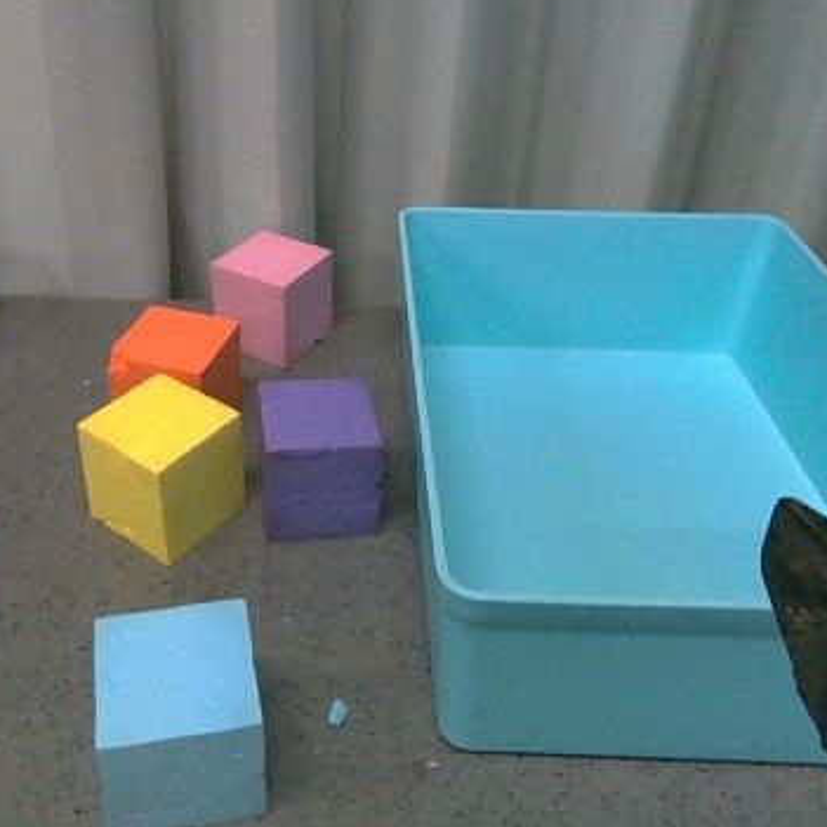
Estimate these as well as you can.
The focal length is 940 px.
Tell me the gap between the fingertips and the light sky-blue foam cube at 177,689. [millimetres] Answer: approx. 274 mm
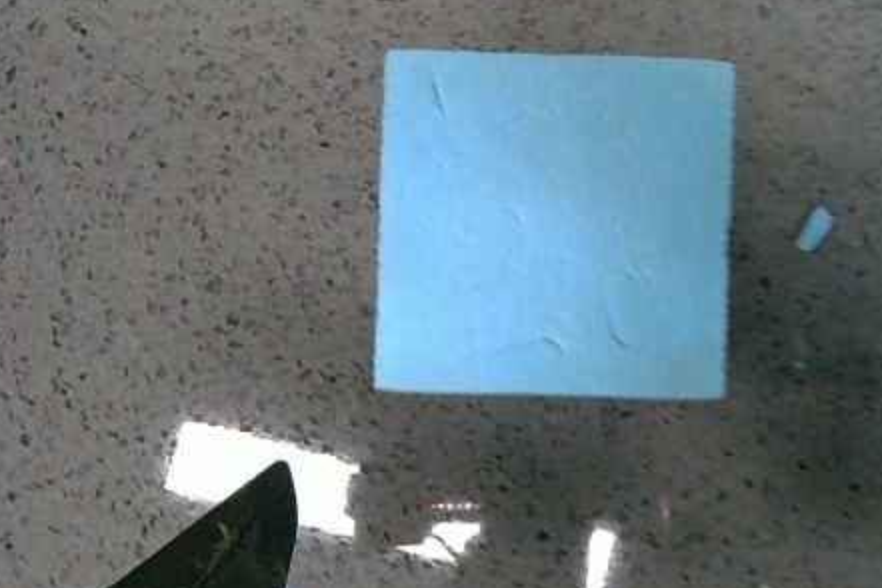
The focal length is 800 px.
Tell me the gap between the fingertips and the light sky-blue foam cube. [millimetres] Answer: approx. 53 mm
